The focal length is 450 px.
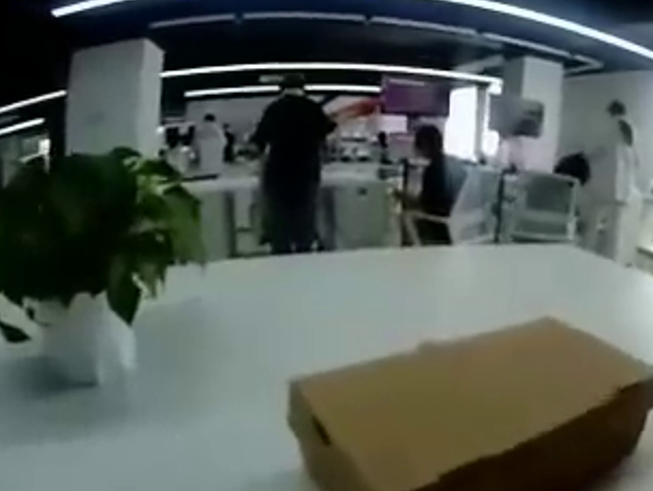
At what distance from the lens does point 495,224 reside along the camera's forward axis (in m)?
3.093

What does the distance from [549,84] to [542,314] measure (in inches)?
252.10

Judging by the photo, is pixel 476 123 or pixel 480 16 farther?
pixel 476 123

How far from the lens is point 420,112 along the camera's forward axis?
3.400 metres

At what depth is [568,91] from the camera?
6107 millimetres

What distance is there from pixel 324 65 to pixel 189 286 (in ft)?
19.682

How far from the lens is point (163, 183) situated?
2.010 feet

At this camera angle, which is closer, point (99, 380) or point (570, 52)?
point (99, 380)

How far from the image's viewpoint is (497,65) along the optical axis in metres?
6.377

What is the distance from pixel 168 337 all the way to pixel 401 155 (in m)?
2.932

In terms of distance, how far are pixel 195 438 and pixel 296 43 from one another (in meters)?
6.360

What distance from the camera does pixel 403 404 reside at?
30.8 centimetres

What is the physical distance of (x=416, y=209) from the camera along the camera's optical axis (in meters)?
2.977

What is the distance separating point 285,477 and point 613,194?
359.1 centimetres

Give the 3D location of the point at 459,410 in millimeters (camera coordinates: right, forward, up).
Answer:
(91, 293, -116)

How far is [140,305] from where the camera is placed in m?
0.847

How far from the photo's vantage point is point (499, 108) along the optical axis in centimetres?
359.1

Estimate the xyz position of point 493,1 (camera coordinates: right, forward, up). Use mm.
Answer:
(1496, 4026, 2626)

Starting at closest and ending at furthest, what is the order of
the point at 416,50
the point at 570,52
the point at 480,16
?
1. the point at 480,16
2. the point at 570,52
3. the point at 416,50

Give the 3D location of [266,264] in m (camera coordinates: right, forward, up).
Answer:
(-0.146, 1.089, -0.042)

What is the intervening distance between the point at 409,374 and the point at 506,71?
692.5cm

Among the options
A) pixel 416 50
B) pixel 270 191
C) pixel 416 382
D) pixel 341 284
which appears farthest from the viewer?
pixel 416 50

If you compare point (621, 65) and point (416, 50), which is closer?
point (621, 65)
